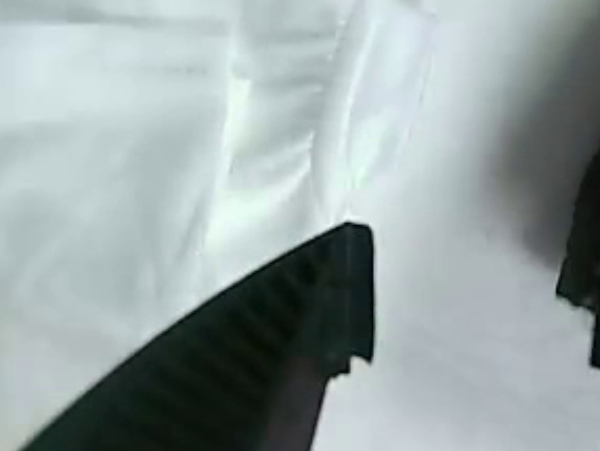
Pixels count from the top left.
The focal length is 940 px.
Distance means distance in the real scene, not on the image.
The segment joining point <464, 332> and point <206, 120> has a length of 9.3 centimeters.
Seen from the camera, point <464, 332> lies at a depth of 26.9 centimeters.
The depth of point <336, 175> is 26.1 centimeters.
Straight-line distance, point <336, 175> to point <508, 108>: 5.2 centimeters.
